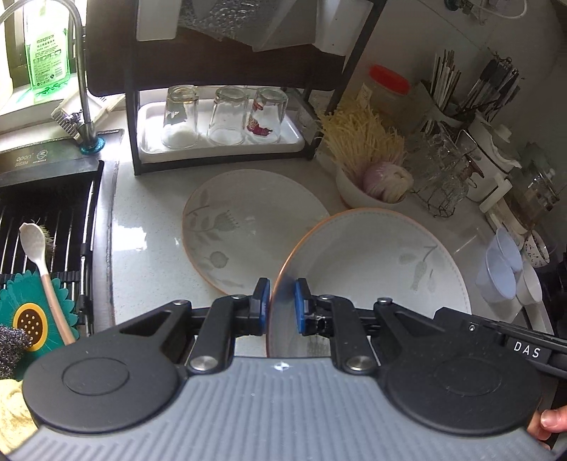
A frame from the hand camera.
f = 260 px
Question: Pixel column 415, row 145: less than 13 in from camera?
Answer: Nope

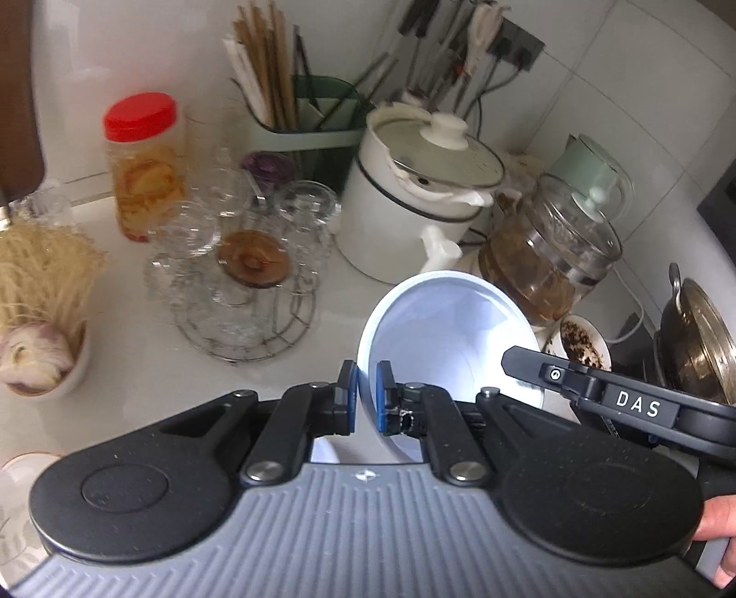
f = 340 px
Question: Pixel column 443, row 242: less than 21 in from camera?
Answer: Yep

